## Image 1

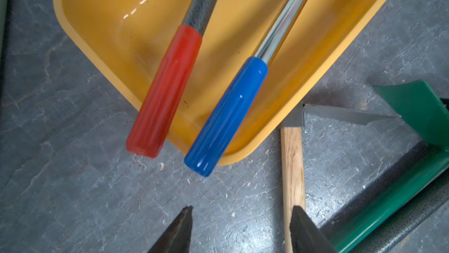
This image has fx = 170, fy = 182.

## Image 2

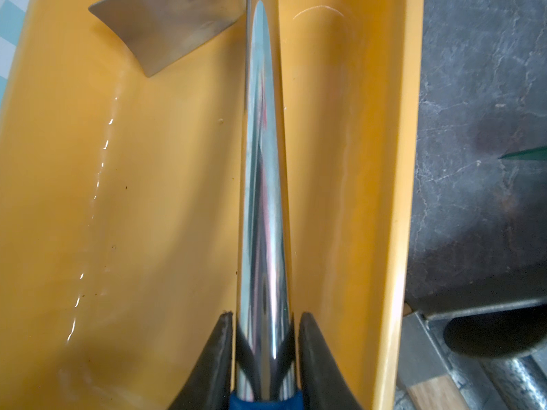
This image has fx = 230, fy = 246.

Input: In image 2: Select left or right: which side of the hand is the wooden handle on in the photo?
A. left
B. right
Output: B. right
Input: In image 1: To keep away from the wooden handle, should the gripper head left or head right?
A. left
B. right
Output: A. left
